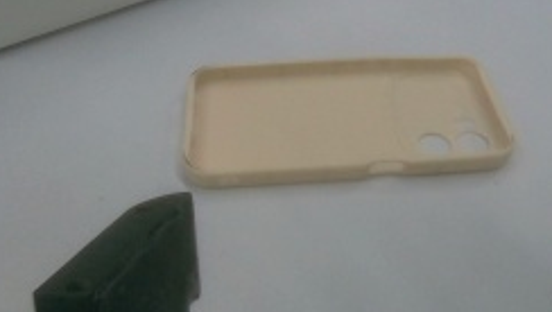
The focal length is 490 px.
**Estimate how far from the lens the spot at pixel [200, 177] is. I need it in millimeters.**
240 millimeters

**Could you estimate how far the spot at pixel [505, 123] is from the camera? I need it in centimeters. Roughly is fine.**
25 centimeters

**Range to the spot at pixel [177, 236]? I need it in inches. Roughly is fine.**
3 inches

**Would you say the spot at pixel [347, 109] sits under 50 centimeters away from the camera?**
yep

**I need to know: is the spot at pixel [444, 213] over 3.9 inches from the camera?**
yep

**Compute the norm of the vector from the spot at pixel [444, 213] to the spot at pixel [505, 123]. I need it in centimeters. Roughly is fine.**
7 centimeters

